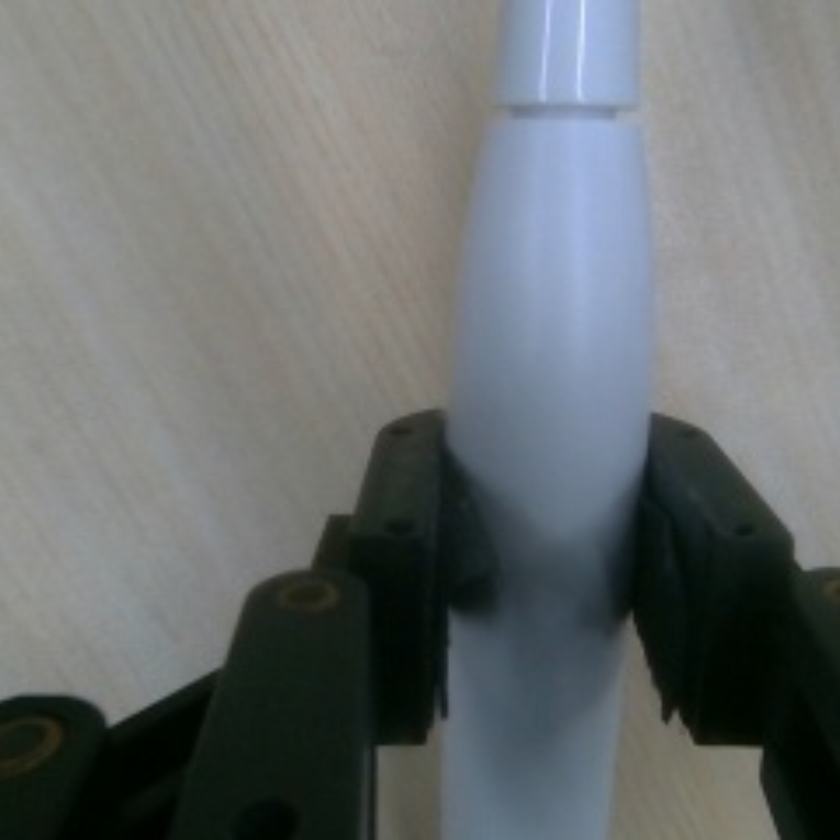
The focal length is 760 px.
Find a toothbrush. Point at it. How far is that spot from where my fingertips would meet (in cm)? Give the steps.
Where the fingertips would meet: pixel (524, 464), depth ≈ 11.2 cm
Toothbrush: pixel (547, 400), depth ≈ 8.1 cm
Ahead = object depth - fingertip depth = 8.1 - 11.2 = -3.1 cm
Right of the fingertips ≈ 0.0 cm
Down from the fingertips ≈ -0.9 cm
Straight-line distance = sqrt(ahead^2 + right^2 + down^2) = sqrt((-3.1)^2 + 0.0^2 + (-0.9)^2) = 3.2 cm
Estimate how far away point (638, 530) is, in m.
0.089
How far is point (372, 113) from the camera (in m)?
0.118
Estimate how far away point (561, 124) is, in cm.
7.9
